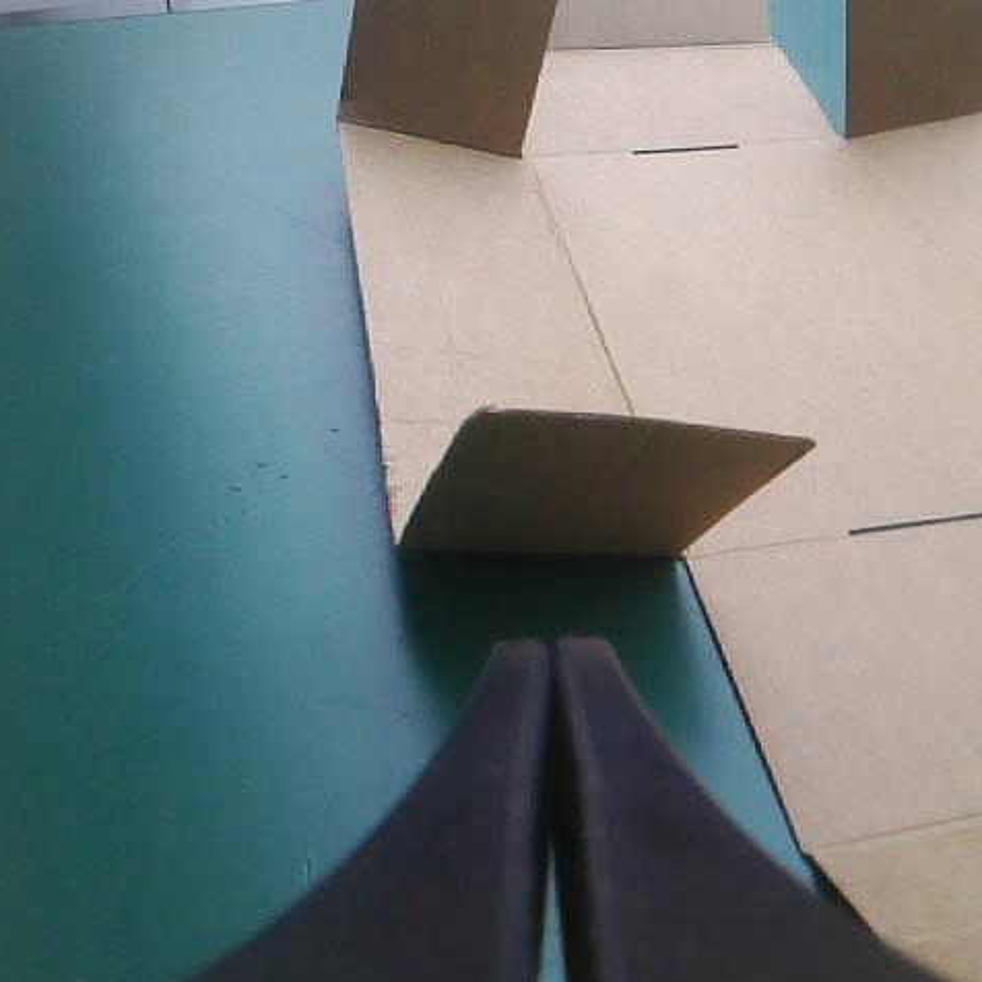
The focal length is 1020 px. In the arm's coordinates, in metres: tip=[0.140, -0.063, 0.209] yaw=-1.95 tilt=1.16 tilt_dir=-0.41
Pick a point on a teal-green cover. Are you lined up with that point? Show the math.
Teal-green cover: at (143, 518)
Spot straight below the gripper: below the picture
Gap right in the picture ≈ -0.123 m
Gap up in the picture ≈ 0.161 m
Picture right, in the arm's axes = (cos(yaw), sin(yaw)) = (cos(-1.95), sin(-1.95)) = (-0.370, -0.929)
Picture up, in the arm's axes = (-sin(yaw), cos(yaw)) = (0.929, -0.370)
Move = gap right · picture right + gap up · picture up = -0.123 · (-0.370, -0.929) + 0.161 · (0.929, -0.370) = (0.195, 0.055) m
New position = tip + move = (0.140, -0.063) + (0.195, 0.055) = (0.335, -0.008) m
Length of the move = √(0.195² + 0.055²) = 0.203 m
Lined up (within 0.02 m)? 0.203 ≥ 0.02, so no
